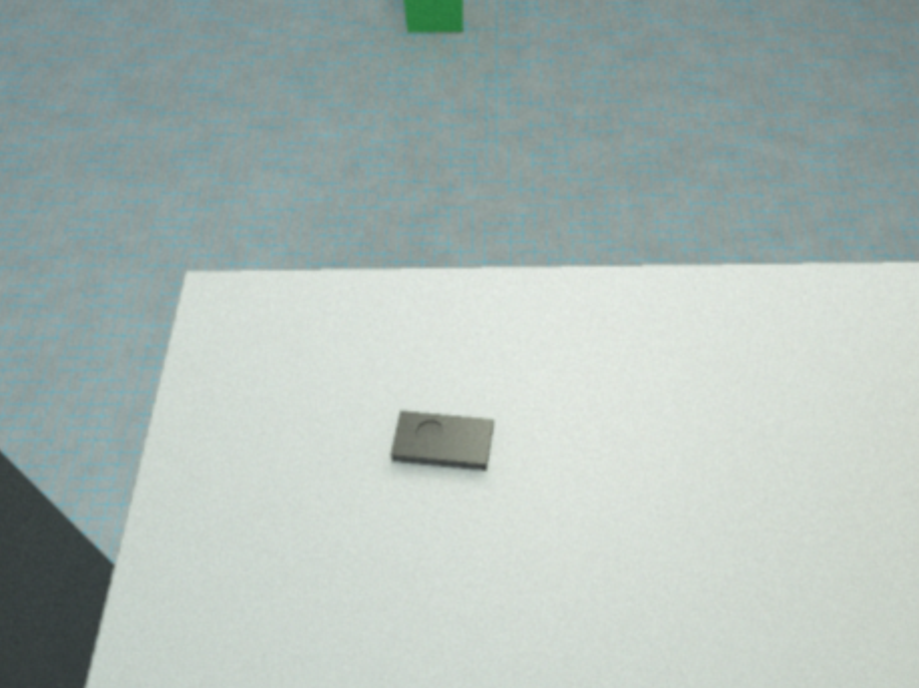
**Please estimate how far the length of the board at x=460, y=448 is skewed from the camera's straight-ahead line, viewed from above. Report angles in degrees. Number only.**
77

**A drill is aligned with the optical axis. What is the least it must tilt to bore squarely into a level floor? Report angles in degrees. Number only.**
37

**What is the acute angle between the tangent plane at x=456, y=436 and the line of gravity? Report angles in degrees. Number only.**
90

